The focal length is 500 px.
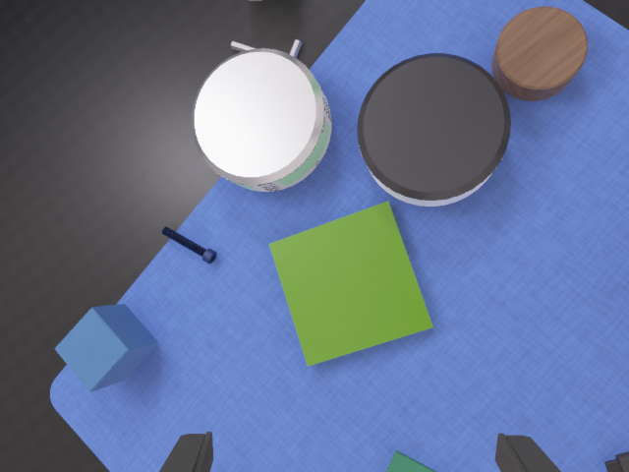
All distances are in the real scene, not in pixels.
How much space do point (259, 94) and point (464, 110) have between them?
12.0 centimetres

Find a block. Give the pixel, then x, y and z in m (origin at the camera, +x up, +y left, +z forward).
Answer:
(105, 346), at (-0.068, 0.129, 0.311)

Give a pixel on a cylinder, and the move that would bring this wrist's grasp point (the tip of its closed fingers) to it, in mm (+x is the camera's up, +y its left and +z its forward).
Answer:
[539, 53], offset (148, -118, 177)

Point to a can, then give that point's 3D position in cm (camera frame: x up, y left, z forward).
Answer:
(433, 129), at (6.0, -6.7, 28.1)

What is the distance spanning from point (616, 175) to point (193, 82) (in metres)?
0.277

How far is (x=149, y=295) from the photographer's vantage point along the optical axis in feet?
1.142

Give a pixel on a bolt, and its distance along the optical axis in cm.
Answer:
(192, 246), 33.6 cm

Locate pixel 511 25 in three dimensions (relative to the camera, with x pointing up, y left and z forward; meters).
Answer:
(0.121, -0.113, 0.289)

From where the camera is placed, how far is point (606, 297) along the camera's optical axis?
289mm

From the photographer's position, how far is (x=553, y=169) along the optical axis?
0.984 feet

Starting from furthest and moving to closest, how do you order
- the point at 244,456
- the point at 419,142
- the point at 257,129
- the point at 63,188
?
the point at 63,188, the point at 244,456, the point at 257,129, the point at 419,142

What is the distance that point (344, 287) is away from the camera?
1.021 feet

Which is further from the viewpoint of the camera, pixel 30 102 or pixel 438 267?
pixel 30 102

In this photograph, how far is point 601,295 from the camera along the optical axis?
29.0cm

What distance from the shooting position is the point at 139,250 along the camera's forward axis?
35.3 cm

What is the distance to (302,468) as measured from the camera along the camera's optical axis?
1.044ft

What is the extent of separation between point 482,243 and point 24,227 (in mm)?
324

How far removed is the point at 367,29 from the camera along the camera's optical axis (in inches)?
12.98

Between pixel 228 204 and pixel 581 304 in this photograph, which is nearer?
pixel 581 304

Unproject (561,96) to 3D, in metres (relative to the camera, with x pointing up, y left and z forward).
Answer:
(0.083, -0.148, 0.302)

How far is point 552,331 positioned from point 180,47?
0.307 metres

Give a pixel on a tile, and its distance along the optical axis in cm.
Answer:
(350, 284), 31.1 cm
